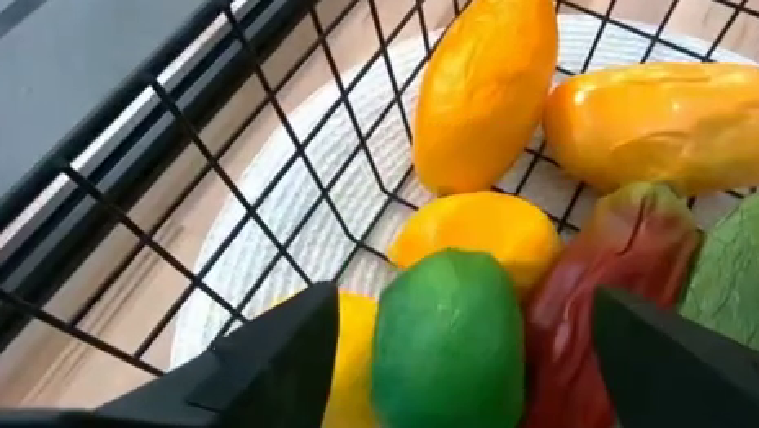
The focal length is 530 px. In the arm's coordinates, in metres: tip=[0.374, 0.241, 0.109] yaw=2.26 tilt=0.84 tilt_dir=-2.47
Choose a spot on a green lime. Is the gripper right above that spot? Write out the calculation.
Green lime: at (449, 358)
Going straight down, the gripper lands at: (462, 361)
Gap right in the picture ≈ -0.004 m
Gap up in the picture ≈ 0.000 m
Picture right, in the arm's axes = (cos(yaw), sin(yaw)) = (cos(2.26), sin(2.26)) = (-0.636, 0.772)
Picture up, in the arm's axes = (-sin(yaw), cos(yaw)) = (-0.772, -0.636)
Move = gap right × picture right + gap up × picture up = -0.004 × (-0.636, 0.772) + 0.000 × (-0.772, -0.636) = (0.003, -0.003) m
Target = tip + move = (0.374, 0.241) + (0.003, -0.003) = (0.377, 0.238) m
Distance to move = √(0.003² + (-0.003)²) = 0.004 m
Lined up (within 0.02 m)? 0.004 < 0.02, so yes
